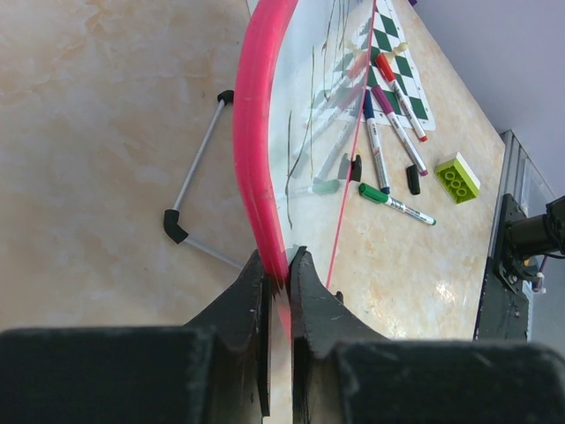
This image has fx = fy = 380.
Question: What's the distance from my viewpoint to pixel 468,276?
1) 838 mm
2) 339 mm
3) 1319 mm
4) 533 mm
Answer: 4

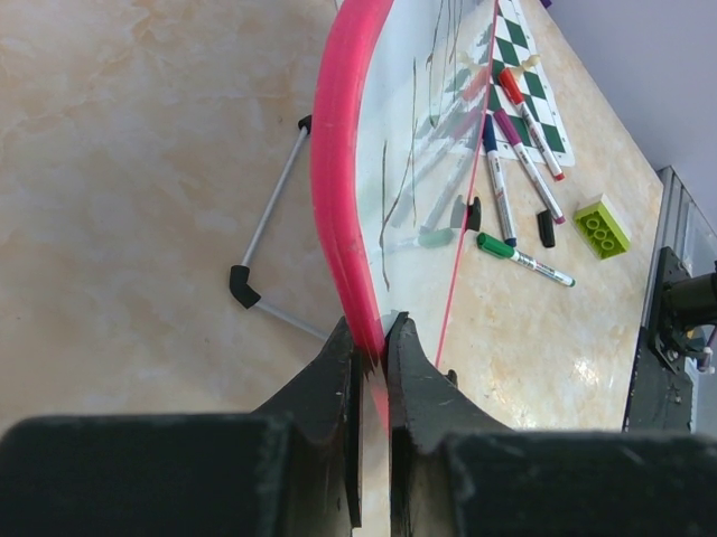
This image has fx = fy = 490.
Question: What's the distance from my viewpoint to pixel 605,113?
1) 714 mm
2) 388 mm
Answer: 1

